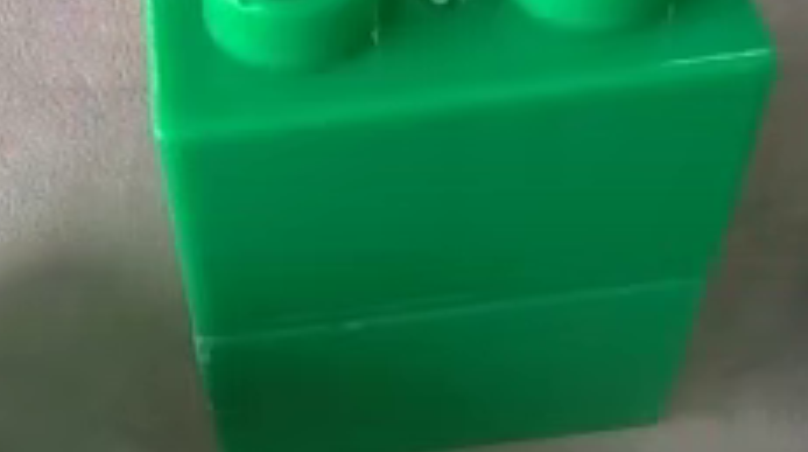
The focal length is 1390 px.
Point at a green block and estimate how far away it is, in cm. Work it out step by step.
Position in the image: (379, 387)
Edge pixels: (213, 408), (682, 349)
Span in pixels = sqrt((682 - 213)^2 + (408 - 349)^2) = 473 px
Actual span ≈ 3.0 cm
Distance = focal length * actual span / span in pixels = 1390 * 3.0 / 473 = 8.8 cm
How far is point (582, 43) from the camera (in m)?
0.072
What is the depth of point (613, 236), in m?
0.081
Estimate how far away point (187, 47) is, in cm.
7.6
